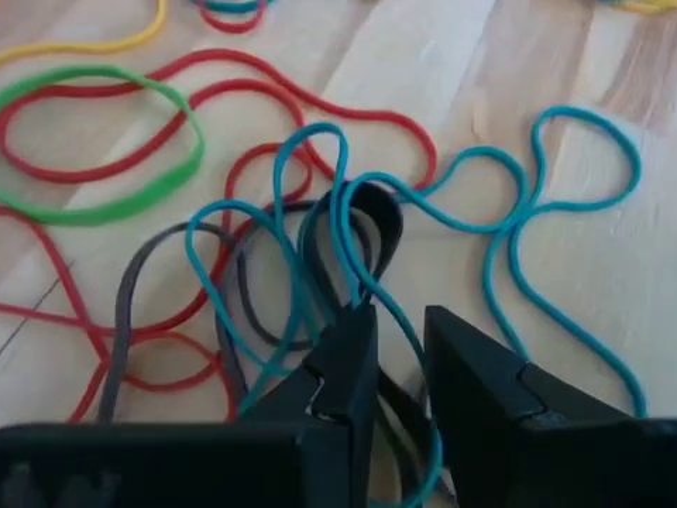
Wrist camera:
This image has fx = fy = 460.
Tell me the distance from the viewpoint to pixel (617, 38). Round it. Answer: approx. 19 centimeters
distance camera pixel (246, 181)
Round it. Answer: approx. 14 centimeters
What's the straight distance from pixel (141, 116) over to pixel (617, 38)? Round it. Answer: approx. 20 centimeters
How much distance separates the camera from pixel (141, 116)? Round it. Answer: approx. 15 centimeters
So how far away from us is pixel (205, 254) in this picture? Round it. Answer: approx. 13 centimeters
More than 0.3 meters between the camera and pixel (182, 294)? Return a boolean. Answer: false
